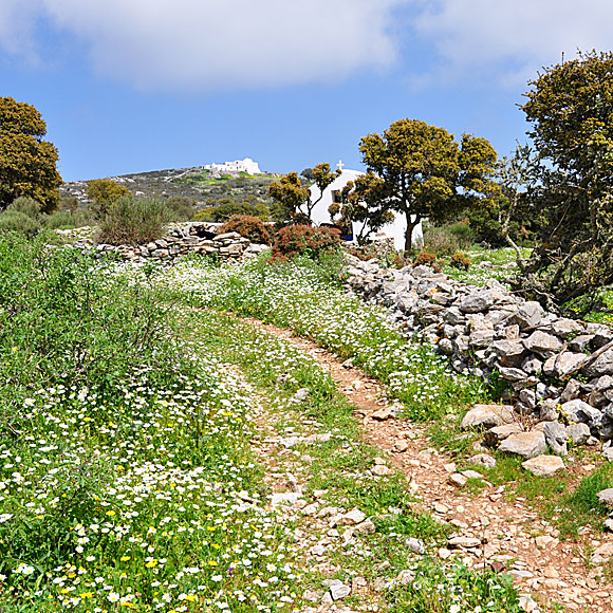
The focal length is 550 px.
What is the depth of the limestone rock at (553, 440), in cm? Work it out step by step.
Opposite edges: (552, 421), (560, 455)
True size ≈ 39.2 cm
Apparent size = √((560 - 552)² + (455 - 421)²) = 35 px
Distance from the camera = focal length × true size / apparent size = 550 × 39.2 / 35 = 616.0 cm
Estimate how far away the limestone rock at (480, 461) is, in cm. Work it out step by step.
Opposite edges: (469, 458), (496, 465)
True size ≈ 30.5 cm
Apparent size = √((496 - 469)² + (465 - 458)²) = 28 px
Distance from the camera = focal length × true size / apparent size = 550 × 30.5 / 28 = 599.1 cm
